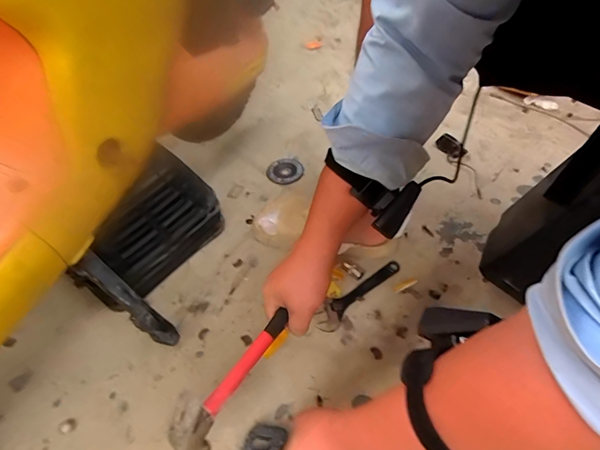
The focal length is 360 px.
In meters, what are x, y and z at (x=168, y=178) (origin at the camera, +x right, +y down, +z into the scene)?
(-0.216, -0.076, 0.609)

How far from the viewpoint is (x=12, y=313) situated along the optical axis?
409mm

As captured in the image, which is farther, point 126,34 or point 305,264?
point 126,34

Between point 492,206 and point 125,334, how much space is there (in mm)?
777

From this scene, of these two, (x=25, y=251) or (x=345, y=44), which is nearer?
(x=25, y=251)

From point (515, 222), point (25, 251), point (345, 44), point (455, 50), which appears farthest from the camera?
point (345, 44)

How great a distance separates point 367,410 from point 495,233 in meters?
0.459

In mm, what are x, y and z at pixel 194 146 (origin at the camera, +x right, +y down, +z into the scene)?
(-255, -191, 897)

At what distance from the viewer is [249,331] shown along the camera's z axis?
2.032 feet

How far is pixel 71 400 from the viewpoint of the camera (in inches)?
21.91

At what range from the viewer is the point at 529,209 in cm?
58.1

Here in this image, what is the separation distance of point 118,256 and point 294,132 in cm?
60.8

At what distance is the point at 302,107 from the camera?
1.119m

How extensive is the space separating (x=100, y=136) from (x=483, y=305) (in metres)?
0.650

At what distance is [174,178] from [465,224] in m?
0.589

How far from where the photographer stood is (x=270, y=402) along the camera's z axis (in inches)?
21.44

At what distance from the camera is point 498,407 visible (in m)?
0.206

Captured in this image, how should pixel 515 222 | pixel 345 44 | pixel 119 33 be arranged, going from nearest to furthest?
1. pixel 119 33
2. pixel 515 222
3. pixel 345 44

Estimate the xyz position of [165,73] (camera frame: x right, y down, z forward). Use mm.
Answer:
(-210, -237, 580)

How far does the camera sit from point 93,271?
52.3 cm

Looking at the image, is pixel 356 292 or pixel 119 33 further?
pixel 356 292

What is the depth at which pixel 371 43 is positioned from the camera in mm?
351

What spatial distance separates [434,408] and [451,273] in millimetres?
486
